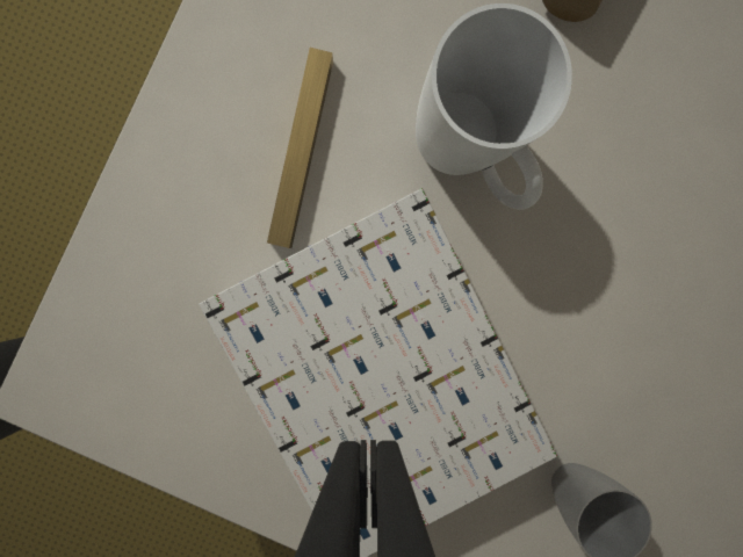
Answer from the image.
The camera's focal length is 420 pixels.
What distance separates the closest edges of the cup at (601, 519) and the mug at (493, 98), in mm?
206 millimetres
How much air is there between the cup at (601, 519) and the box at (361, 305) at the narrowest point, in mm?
32 millimetres
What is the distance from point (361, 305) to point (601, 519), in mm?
261 millimetres
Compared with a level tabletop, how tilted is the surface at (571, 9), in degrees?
90 deg
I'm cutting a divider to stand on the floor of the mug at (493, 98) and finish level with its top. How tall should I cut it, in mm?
102 millimetres
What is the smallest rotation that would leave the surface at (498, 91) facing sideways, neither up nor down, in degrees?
6 deg
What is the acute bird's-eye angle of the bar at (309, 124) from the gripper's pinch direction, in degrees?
76 deg
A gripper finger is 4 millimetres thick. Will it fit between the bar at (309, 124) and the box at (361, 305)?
Yep
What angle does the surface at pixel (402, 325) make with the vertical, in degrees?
90 deg
